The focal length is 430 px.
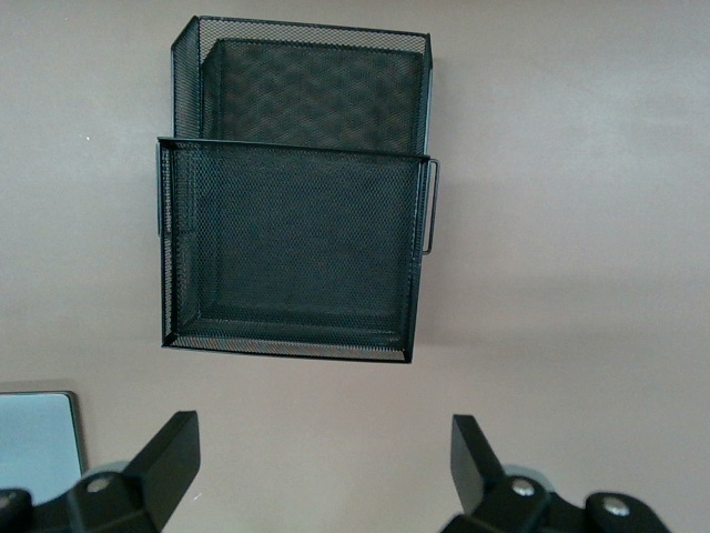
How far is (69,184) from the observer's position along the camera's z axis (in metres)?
0.540

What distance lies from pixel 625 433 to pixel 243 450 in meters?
0.541

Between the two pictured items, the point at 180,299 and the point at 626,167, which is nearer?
the point at 180,299

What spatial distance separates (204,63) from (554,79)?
41.4cm

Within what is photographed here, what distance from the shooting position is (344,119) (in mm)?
525

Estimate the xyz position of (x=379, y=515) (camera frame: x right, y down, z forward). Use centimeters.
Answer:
(3.2, 36.3, 62.6)

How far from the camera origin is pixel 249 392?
1.938 ft

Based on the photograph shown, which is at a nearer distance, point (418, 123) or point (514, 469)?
point (418, 123)

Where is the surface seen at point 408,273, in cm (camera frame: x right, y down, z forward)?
(5.2, 0.6, 44.1)

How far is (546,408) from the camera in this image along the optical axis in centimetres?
59.5

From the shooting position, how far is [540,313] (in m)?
0.571

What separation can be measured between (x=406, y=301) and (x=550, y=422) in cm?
32.1

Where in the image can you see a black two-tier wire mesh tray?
(294,188)

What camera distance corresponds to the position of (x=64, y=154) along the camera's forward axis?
0.534 metres

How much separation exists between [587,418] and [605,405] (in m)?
0.030

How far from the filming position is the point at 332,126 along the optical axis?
52.7 cm

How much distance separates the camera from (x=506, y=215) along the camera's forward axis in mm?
549

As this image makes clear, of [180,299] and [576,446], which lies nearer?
[180,299]
